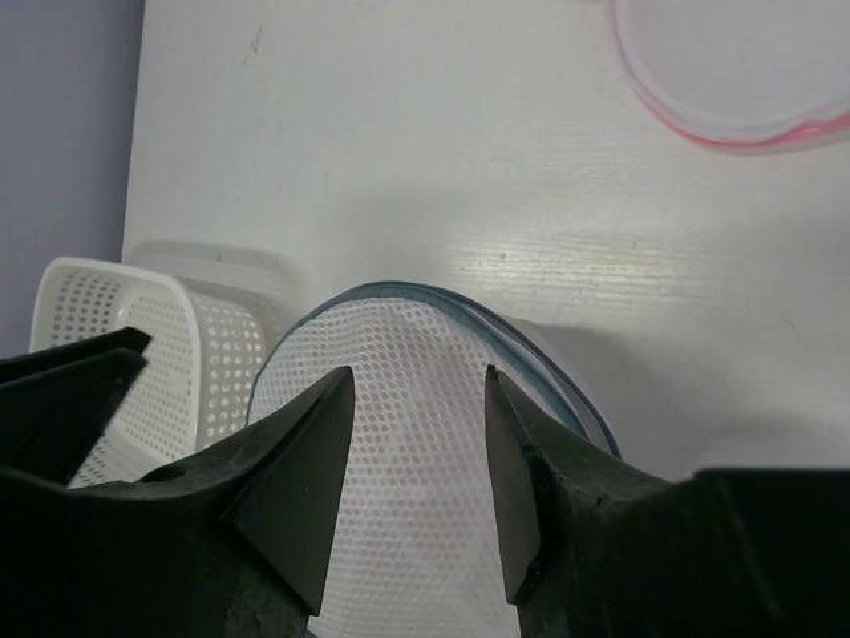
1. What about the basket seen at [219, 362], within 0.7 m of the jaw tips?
Yes
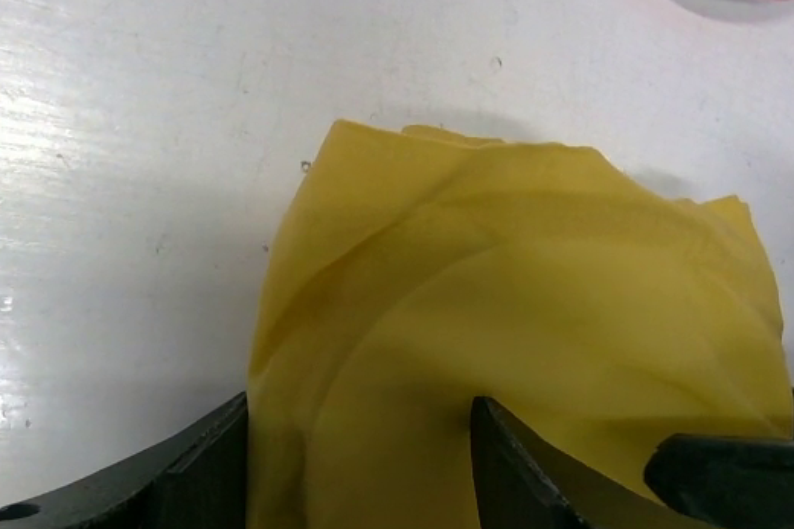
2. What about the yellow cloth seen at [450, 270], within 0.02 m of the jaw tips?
No
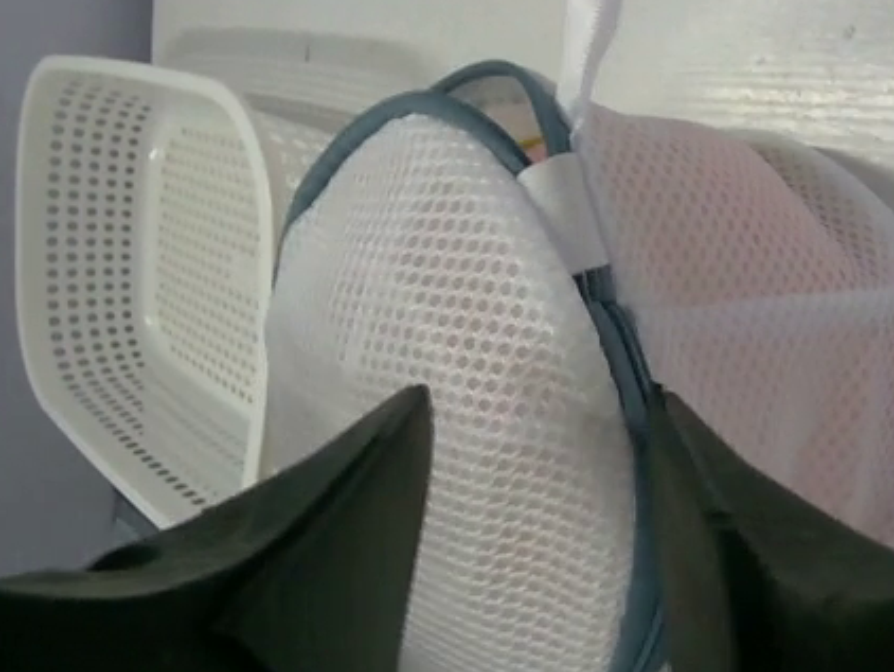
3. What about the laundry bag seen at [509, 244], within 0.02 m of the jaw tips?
No
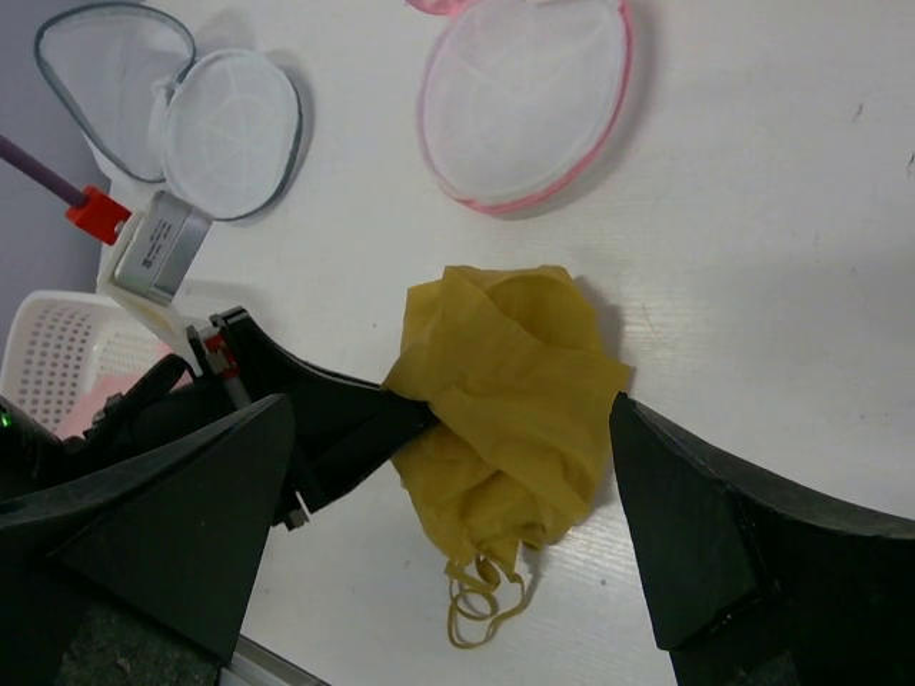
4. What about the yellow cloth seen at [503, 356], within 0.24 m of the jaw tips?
Yes
